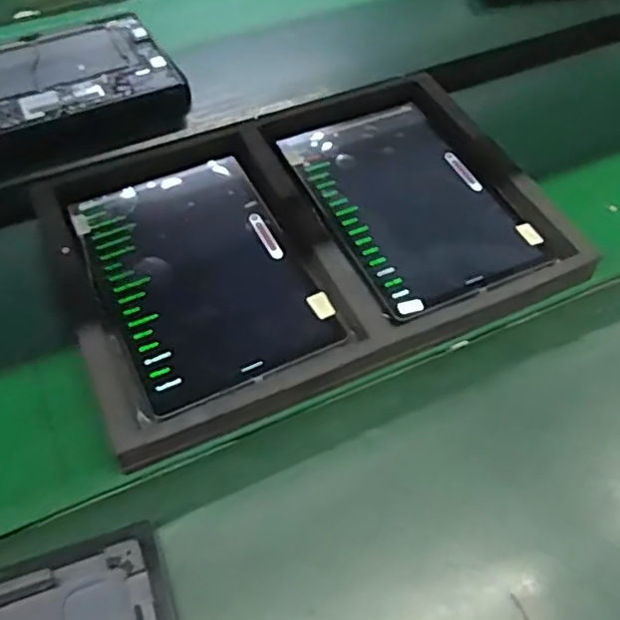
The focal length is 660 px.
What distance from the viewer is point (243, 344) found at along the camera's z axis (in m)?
0.527

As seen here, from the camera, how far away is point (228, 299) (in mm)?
557

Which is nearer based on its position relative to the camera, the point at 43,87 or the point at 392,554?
the point at 392,554

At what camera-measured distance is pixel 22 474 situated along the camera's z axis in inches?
18.81

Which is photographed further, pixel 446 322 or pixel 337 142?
pixel 337 142

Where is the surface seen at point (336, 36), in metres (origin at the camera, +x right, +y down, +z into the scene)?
(0.034, -0.354, 0.851)

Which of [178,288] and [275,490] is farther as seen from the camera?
[178,288]

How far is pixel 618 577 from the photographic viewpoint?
0.439m

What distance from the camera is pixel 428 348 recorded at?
21.39 inches

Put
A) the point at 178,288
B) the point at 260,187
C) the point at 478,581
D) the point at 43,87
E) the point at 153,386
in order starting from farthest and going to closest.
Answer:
the point at 43,87, the point at 260,187, the point at 178,288, the point at 153,386, the point at 478,581

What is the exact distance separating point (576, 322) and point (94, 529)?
0.416m

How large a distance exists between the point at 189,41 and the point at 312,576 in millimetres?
615

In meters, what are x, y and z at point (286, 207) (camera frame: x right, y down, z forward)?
(-0.022, -0.094, 0.609)

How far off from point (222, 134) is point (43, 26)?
12.16 inches

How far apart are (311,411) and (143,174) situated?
0.999ft

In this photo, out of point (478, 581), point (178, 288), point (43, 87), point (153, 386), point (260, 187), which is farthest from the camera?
point (43, 87)

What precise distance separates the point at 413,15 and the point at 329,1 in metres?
0.115

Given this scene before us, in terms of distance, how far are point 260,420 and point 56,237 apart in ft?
0.844

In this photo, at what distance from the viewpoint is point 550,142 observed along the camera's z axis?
82.7 cm

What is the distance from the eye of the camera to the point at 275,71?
31.52 inches

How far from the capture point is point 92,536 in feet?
1.409

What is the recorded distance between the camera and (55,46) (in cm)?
75.6

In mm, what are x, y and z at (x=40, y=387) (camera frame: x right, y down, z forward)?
(-208, 60, 507)
